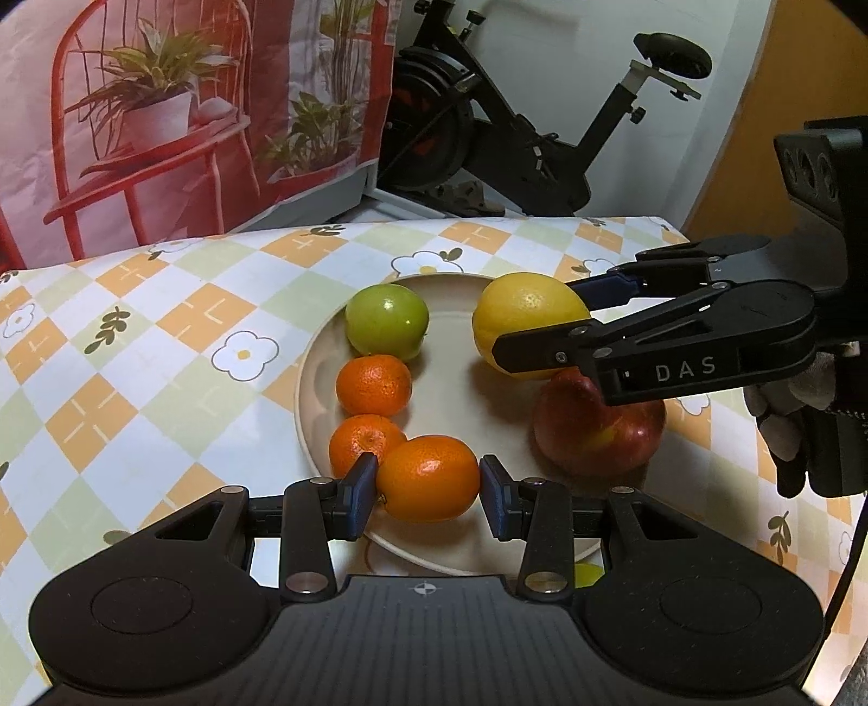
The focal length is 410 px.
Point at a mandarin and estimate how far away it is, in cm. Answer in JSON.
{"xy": [366, 432], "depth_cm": 17.6}
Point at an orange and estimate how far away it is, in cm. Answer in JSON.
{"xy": [429, 479], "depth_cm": 13.7}
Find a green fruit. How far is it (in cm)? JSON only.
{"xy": [387, 317], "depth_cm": 21.6}
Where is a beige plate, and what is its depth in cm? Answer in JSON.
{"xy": [462, 398], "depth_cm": 23.5}
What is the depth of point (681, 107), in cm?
91.0
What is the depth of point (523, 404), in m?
0.238
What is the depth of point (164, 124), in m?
0.504
